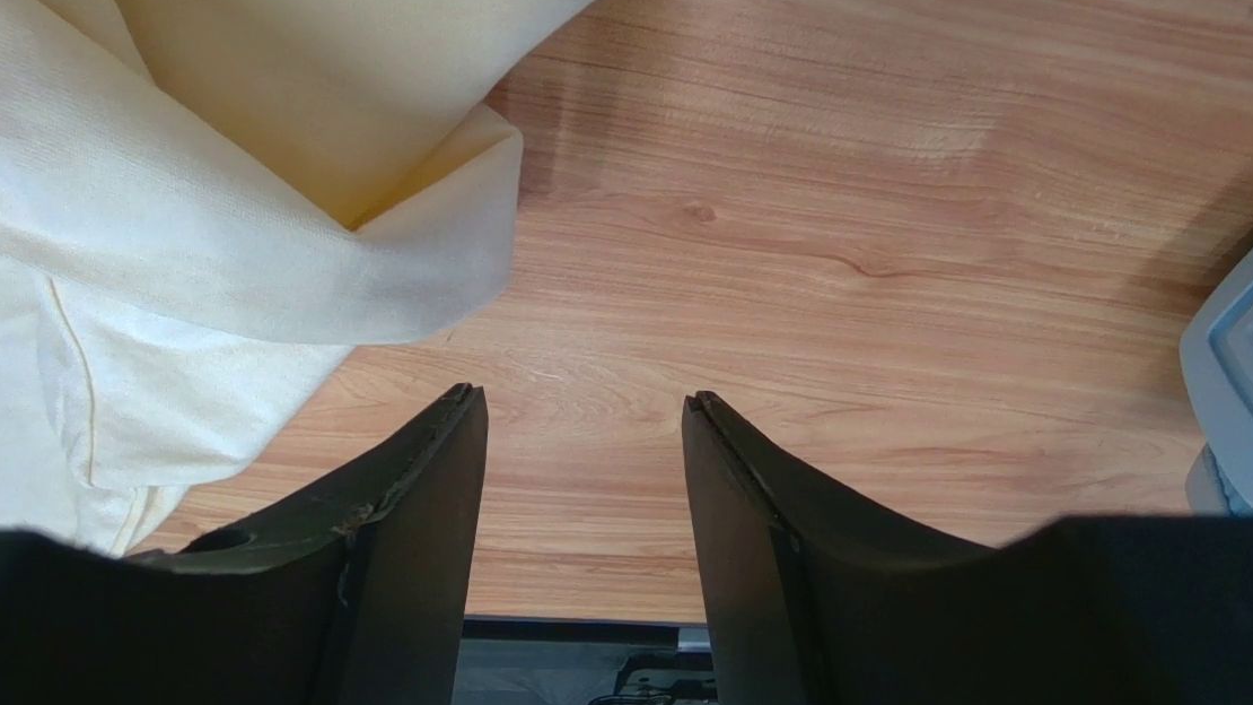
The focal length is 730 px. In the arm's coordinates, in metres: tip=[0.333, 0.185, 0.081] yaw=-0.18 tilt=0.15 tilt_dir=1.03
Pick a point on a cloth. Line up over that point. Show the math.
Cloth: at (198, 157)
Where the gripper would land: (567, 214)
Offset right in the image ≈ -0.069 m
Offset up in the image ≈ 0.045 m
Image right, in the arm's axes = (cos(yaw), sin(yaw)) = (cos(-0.18), sin(-0.18)) = (0.984, -0.179)
Image up, in the arm's axes = (-sin(yaw), cos(yaw)) = (0.179, 0.984)
Move = offset right · image right + offset up · image up = -0.069 · (0.984, -0.179) + 0.045 · (0.179, 0.984) = (-0.060, 0.057) m
New position = tip + move = (0.333, 0.185) + (-0.060, 0.057) = (0.273, 0.242) m
Distance to move = √((-0.060)² + 0.057²) = 0.083 m
Lined up before the move (within 0.02 m)? 0.083 ≥ 0.02, so no
